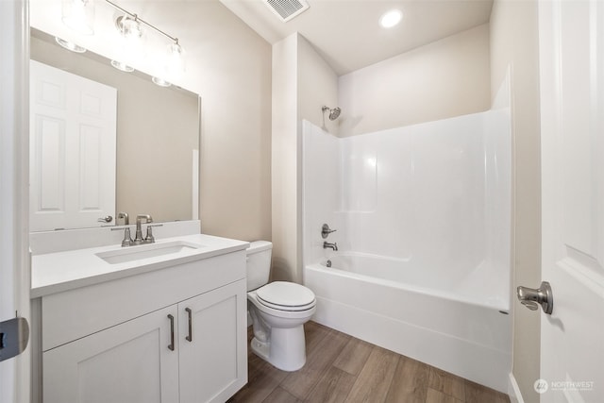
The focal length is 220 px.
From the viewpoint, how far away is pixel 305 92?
204 cm

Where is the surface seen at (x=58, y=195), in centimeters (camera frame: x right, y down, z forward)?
(-114, -3, 100)

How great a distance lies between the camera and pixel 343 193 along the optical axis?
8.48 feet

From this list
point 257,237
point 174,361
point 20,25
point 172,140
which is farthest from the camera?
point 257,237

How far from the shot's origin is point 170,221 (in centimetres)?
140

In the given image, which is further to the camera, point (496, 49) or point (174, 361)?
point (496, 49)

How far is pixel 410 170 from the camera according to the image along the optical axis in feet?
7.18

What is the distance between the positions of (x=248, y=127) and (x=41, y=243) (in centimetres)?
143

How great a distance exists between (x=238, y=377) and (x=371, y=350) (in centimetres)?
96

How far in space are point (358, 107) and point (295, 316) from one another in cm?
228

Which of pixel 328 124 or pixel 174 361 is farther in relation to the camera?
pixel 328 124

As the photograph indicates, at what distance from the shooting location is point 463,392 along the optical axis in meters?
1.25

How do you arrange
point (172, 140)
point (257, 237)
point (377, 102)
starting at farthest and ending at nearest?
point (377, 102), point (257, 237), point (172, 140)

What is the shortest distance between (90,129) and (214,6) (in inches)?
51.2

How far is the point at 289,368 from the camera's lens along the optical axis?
55.3 inches

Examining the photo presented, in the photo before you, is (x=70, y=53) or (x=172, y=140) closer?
(x=70, y=53)

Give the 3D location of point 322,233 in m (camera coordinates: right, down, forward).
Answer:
(0.21, 0.33, 2.24)

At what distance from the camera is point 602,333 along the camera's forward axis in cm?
32

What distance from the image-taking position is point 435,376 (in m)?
1.36

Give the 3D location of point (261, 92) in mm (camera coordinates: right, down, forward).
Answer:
(-374, -1013, 2012)

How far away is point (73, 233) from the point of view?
3.42 feet

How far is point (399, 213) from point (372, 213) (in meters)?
0.28

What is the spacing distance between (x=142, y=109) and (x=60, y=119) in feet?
1.22
